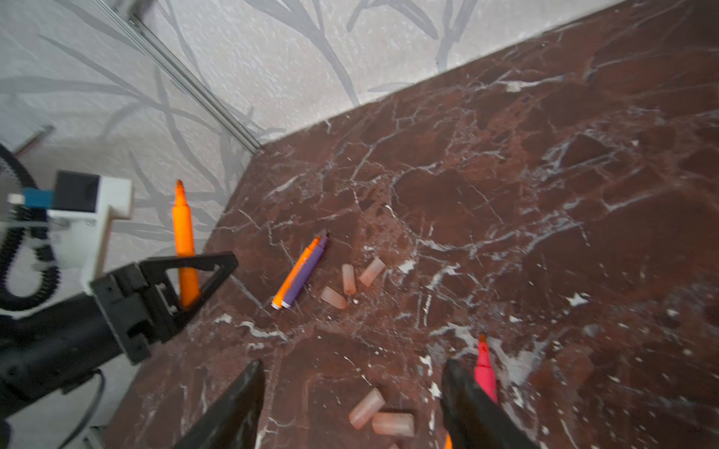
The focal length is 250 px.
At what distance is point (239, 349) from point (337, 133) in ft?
1.44

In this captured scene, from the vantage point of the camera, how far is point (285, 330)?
0.36 meters

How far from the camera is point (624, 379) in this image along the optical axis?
179 millimetres

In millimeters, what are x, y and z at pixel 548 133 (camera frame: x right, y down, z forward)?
(237, -105, 303)

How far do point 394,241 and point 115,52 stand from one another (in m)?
0.74

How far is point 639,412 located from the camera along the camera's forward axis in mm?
169

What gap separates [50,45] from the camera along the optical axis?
0.49m

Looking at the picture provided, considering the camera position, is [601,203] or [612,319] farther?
[601,203]

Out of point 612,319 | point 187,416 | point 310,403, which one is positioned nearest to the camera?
point 612,319

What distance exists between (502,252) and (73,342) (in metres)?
0.37

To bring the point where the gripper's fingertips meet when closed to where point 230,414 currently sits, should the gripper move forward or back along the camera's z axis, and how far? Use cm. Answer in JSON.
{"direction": "back", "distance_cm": 2.7}

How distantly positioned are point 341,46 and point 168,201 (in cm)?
53.9

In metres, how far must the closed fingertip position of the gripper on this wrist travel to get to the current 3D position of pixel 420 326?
0.20

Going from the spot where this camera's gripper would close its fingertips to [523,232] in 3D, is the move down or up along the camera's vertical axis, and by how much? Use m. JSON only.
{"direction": "up", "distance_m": 0.044}

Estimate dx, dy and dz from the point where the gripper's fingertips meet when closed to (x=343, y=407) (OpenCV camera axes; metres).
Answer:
(-0.006, 0.130, 0.175)

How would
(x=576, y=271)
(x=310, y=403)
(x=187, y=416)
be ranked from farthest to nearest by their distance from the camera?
(x=187, y=416)
(x=310, y=403)
(x=576, y=271)

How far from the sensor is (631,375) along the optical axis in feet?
0.58

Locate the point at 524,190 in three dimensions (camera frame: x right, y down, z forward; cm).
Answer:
(19.6, -3.8, 28.3)

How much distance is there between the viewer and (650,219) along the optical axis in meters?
0.21

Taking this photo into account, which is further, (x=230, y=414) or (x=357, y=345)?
(x=357, y=345)

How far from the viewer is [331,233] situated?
0.42 meters

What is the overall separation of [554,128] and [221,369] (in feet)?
1.81

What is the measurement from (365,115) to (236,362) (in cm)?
49.4

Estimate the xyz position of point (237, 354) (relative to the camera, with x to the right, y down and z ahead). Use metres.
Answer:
(-0.174, 0.186, 0.391)

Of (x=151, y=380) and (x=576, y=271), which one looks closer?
(x=576, y=271)

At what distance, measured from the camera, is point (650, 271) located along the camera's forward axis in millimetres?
199

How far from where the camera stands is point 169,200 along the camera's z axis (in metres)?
0.64
